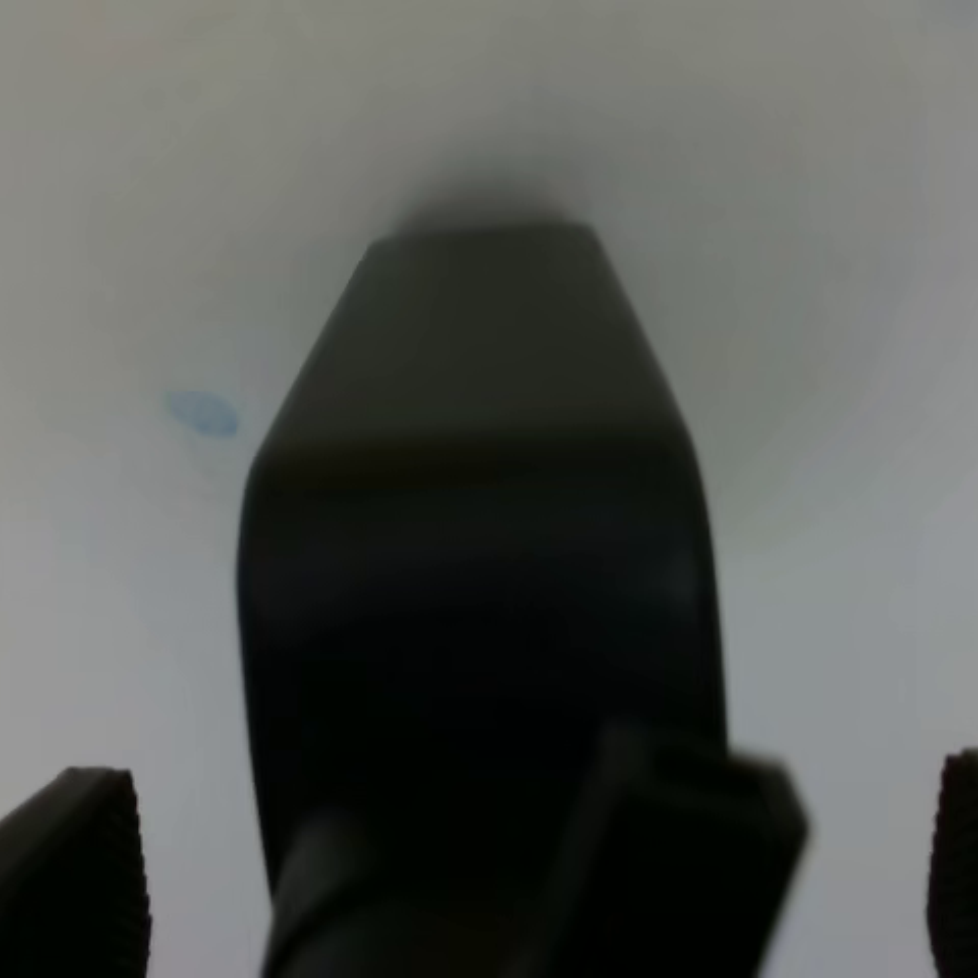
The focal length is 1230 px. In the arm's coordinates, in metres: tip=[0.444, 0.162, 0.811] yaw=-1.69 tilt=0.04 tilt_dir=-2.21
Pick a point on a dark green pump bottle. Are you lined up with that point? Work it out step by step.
Dark green pump bottle: pixel (477, 591)
Where the gripper would land: (508, 464)
Gap right in the picture ≈ -0.007 m
Gap up in the picture ≈ 0.031 m, after correcting for the viewing angle (in raw pixels, the point is below the landing spot)
Picture right, in the arm's axes = (cos(yaw), sin(yaw)) = (cos(-1.69), sin(-1.69)) = (-0.119, -0.993)
Picture up, in the arm's axes = (-sin(yaw), cos(yaw)) = (0.993, -0.119)
Move = gap right × picture right + gap up × picture up = -0.007 × (-0.119, -0.993) + 0.031 × (0.993, -0.119) = (0.032, 0.003) m
New position = tip + move = (0.444, 0.162) + (0.032, 0.003) = (0.476, 0.165) m
Length of the move = √(0.032² + 0.003²) = 0.032 m
Lined up (within 0.02 m)? 0.032 ≥ 0.02, so no
